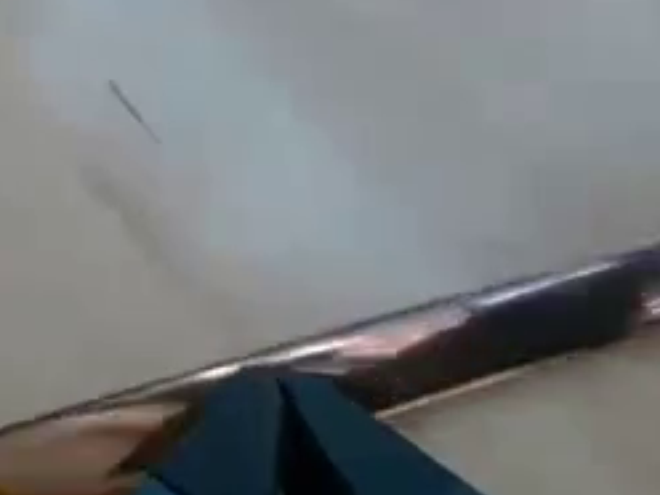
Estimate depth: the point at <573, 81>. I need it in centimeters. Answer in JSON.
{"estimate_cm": 11.7}

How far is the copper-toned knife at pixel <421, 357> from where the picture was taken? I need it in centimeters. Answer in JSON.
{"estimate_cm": 11.5}

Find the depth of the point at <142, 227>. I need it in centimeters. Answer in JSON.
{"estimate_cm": 12.9}

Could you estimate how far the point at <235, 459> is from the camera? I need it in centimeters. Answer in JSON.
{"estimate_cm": 7.8}

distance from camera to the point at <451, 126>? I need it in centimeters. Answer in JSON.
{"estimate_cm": 12.0}

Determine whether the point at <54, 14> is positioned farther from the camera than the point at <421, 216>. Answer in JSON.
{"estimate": true}

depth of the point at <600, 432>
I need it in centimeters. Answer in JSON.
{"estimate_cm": 10.9}

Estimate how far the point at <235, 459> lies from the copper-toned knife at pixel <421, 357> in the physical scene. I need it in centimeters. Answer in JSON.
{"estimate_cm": 4.2}

